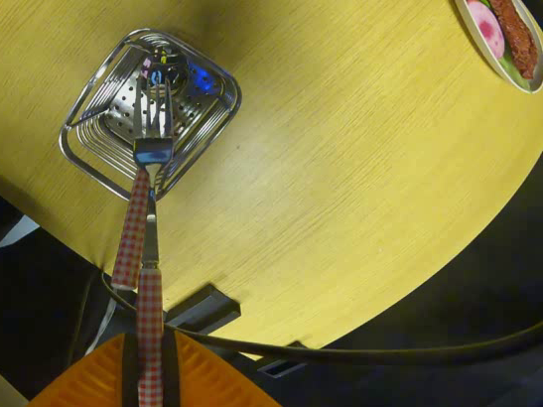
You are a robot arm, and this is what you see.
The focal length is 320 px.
Prompt: What is the depth value of the spot at pixel column 98, row 155, in cm? Answer in a sentence.
Response: Relative to the camera, the spot at pixel column 98, row 155 sits at a depth of 24.2 cm.

Prompt: I want to know how far the spot at pixel column 314, row 204 is from the camera. In cm, please. Answer in a sentence.
Response: The depth of the spot at pixel column 314, row 204 is 31.1 cm.

Prompt: what is the distance from camera to the spot at pixel column 284, row 239 minus the distance to the spot at pixel column 24, row 60
In cm, please. Answer in a sentence.
Response: Seen from the camera, the spot at pixel column 284, row 239 lies further off than the spot at pixel column 24, row 60 by about 13.0 cm.

Prompt: I'd like to know how much farther the spot at pixel column 262, row 251 is than the spot at pixel column 114, row 377 from where the camera is. In cm, please. Answer in a sentence.
Response: The difference in camera distance, the spot at pixel column 262, row 251 minus the spot at pixel column 114, row 377, is 23.9 cm.

Prompt: Straight-line distance, the spot at pixel column 262, row 251 to the spot at pixel column 284, row 239, in cm? Answer in a sentence.
Response: As the crow flies, the spot at pixel column 262, row 251 to the spot at pixel column 284, row 239 is 2.6 cm.

Prompt: What distance is the spot at pixel column 2, row 90 from the camera at, in cm? Answer in a sentence.
Response: From the viewpoint of this photo, the spot at pixel column 2, row 90 is 19.9 cm away.

Prompt: Please estimate how far the spot at pixel column 314, row 204 lies from the spot at pixel column 24, row 60. In cm, please. Answer in a sentence.
Response: The direct distance between the spot at pixel column 314, row 204 and the spot at pixel column 24, row 60 works out to 30.5 cm.

